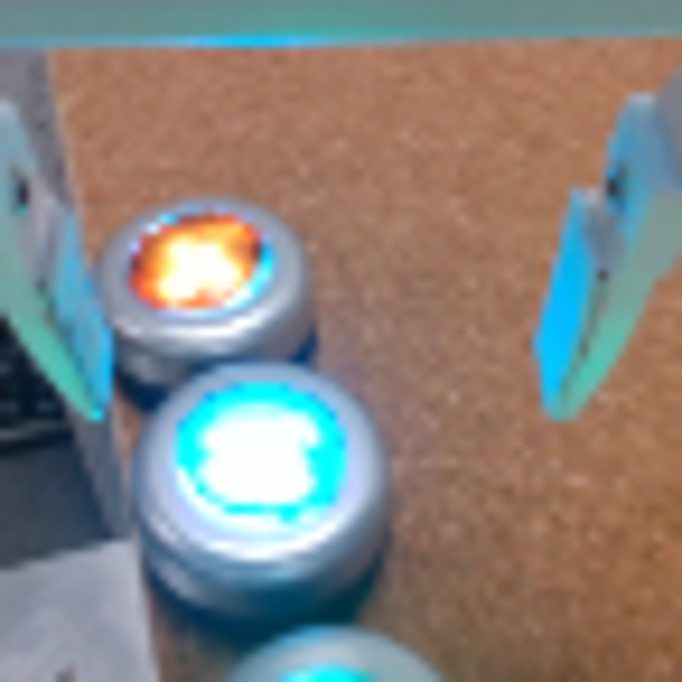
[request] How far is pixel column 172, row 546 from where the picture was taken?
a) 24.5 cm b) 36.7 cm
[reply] a) 24.5 cm
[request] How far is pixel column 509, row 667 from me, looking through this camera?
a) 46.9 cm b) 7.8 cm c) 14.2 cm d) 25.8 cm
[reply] d) 25.8 cm
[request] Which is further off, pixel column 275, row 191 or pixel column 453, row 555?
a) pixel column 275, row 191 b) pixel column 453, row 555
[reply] a) pixel column 275, row 191
